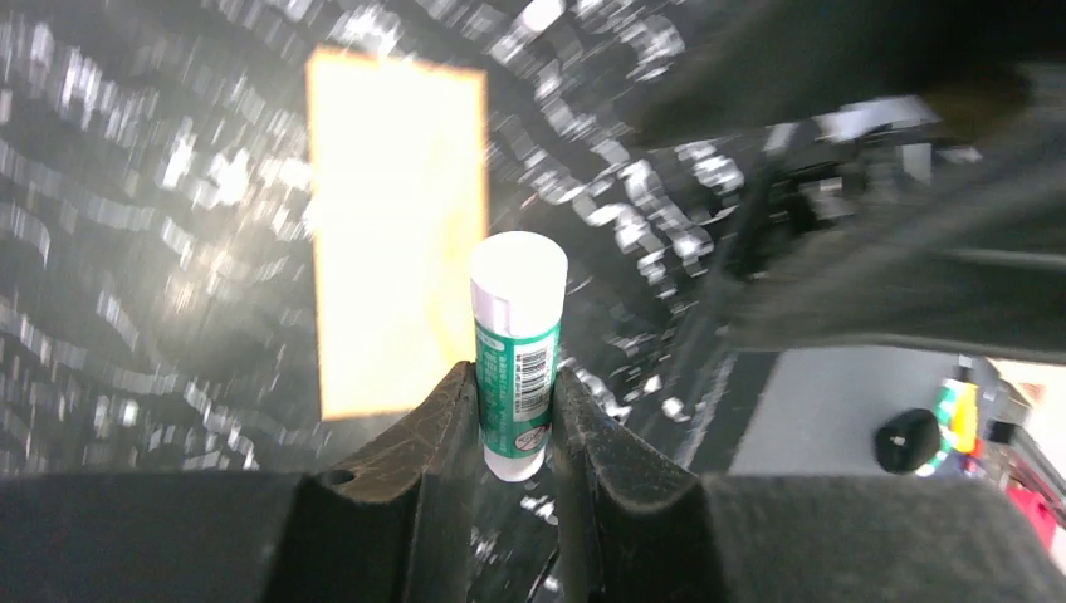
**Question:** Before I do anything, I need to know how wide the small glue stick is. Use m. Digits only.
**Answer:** 0.017

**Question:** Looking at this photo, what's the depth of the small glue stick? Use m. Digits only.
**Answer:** 0.108

